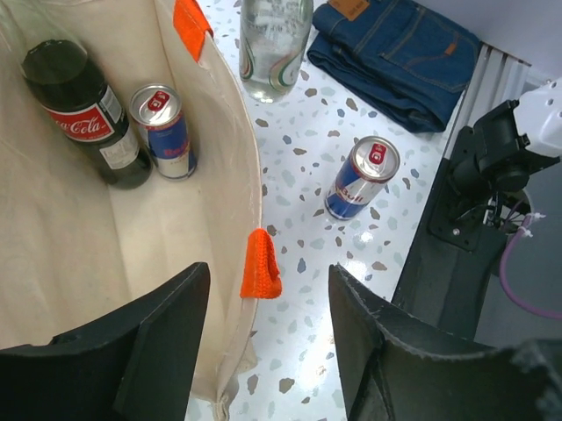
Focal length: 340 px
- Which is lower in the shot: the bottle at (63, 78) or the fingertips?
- The fingertips
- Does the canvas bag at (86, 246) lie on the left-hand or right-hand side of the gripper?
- Left
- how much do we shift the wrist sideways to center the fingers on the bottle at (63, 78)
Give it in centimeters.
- 16.7 cm left
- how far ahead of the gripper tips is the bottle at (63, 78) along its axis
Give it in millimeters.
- 179 mm
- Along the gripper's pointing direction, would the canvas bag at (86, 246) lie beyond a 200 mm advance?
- No
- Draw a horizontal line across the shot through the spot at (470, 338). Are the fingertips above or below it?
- Above
